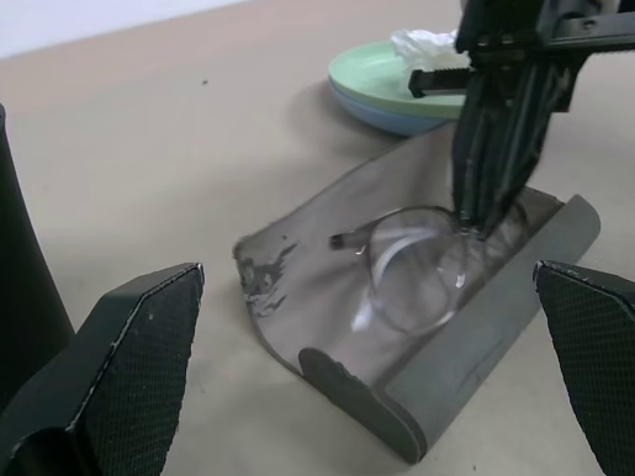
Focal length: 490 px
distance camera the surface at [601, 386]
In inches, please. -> Somewhere near 3.1 in.
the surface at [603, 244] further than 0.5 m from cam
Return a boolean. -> false
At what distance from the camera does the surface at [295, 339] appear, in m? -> 0.201 m, roughly.
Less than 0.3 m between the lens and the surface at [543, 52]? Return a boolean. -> true
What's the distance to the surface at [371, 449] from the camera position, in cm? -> Approximately 16.6 cm.
